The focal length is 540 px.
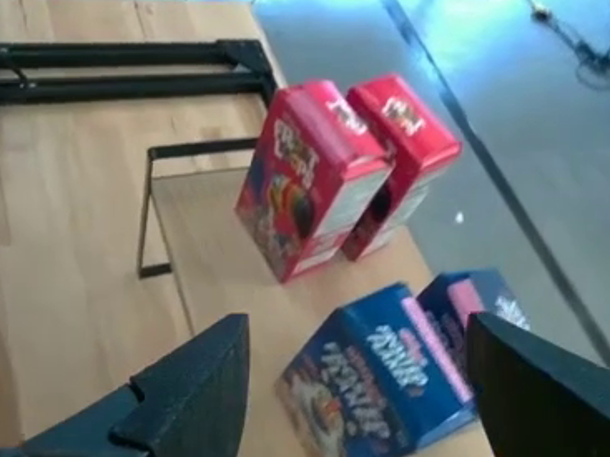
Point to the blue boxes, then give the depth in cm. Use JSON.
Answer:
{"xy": [396, 364], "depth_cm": 23.8}

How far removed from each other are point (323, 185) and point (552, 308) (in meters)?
1.729

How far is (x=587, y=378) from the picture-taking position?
73mm

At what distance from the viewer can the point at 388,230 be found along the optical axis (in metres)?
0.393

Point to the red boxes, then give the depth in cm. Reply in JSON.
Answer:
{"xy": [338, 167], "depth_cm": 29.9}

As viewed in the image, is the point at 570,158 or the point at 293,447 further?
the point at 570,158

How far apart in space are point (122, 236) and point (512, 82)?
2384 millimetres

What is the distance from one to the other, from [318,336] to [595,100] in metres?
2.848

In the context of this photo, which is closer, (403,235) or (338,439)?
(338,439)

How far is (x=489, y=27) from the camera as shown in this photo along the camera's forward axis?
8.947 feet

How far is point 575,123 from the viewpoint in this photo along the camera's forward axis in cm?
247.2

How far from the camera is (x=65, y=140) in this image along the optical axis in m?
0.580

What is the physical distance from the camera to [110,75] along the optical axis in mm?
636

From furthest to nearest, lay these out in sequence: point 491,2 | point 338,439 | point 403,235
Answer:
point 491,2 → point 403,235 → point 338,439

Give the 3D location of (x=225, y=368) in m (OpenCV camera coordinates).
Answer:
(-0.013, 0.022, 0.085)

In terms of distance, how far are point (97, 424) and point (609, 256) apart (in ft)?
7.564

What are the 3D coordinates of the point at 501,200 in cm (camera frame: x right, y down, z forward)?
(74.4, -10.6, 202.8)

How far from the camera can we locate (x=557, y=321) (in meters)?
1.774

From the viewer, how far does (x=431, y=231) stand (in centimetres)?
182.7
